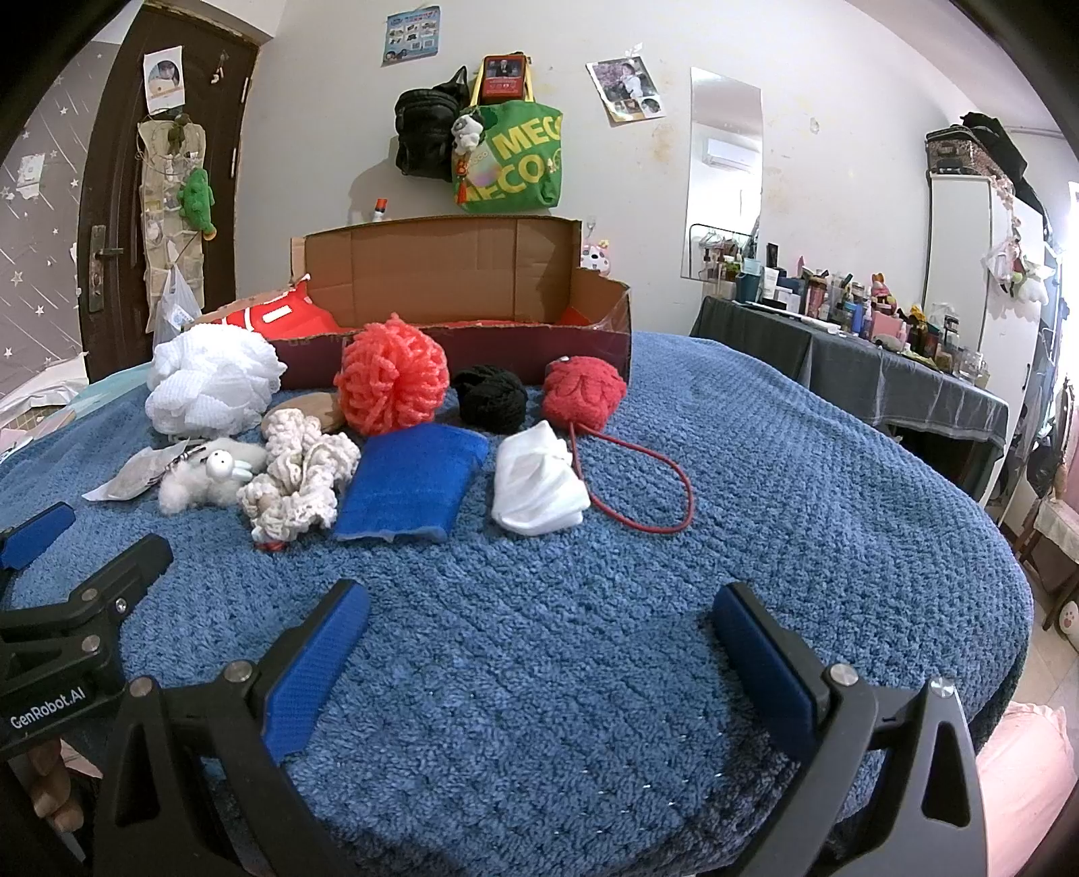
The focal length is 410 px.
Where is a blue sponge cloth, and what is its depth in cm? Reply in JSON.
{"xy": [413, 473], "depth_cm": 14.9}
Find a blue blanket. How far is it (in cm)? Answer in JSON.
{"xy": [537, 704], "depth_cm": 8.1}
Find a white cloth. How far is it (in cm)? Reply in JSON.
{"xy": [541, 494], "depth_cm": 13.5}
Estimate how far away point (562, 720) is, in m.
0.08
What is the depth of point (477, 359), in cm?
26.0
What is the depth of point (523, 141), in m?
0.94
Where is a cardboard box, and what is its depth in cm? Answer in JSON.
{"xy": [451, 275], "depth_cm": 46.3}
